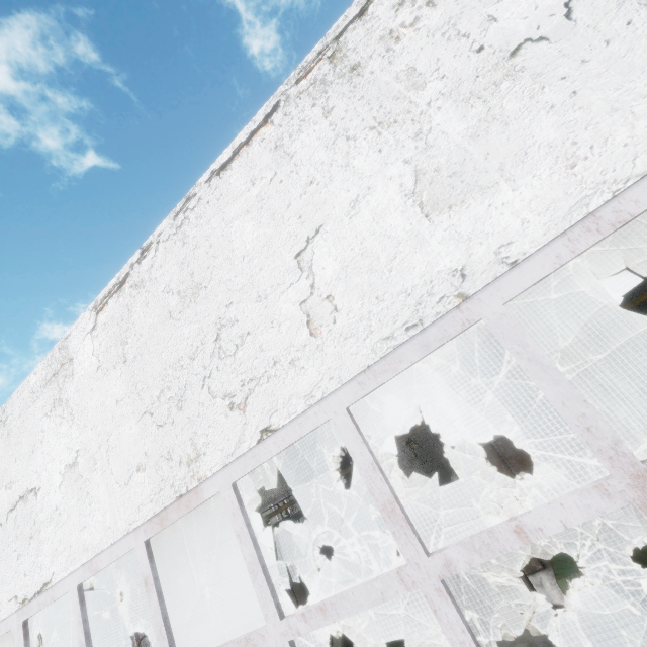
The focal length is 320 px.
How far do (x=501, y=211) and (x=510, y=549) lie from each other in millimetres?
2025

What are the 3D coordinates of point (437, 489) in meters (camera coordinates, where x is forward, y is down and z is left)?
(17.95, 9.23, -6.31)

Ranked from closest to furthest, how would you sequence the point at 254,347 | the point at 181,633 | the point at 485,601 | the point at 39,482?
the point at 254,347, the point at 39,482, the point at 485,601, the point at 181,633

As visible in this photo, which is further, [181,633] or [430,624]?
[181,633]

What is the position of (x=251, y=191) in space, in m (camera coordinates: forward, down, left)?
(3.19, -1.30, 0.71)

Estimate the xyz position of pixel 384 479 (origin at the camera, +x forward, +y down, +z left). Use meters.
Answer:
(2.23, 1.08, -0.42)

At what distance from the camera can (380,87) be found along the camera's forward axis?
2656mm

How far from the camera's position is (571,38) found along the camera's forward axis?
204 cm

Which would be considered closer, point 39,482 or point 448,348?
point 39,482

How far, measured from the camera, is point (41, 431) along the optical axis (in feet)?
14.5

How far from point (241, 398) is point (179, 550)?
16.3 meters

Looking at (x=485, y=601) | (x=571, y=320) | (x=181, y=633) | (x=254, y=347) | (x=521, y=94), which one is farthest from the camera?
(x=571, y=320)

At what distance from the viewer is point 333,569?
911cm

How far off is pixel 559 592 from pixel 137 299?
31.2 ft

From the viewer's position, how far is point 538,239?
1969 mm

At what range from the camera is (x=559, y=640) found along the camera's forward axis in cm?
625

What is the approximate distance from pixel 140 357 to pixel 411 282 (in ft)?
10.1

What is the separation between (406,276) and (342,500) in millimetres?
13562

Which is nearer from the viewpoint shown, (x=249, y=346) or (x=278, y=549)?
(x=249, y=346)

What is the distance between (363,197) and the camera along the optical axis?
2584 millimetres

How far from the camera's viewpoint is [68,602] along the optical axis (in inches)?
432

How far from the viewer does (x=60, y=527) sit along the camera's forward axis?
3893 mm

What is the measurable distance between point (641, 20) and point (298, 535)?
12.5m
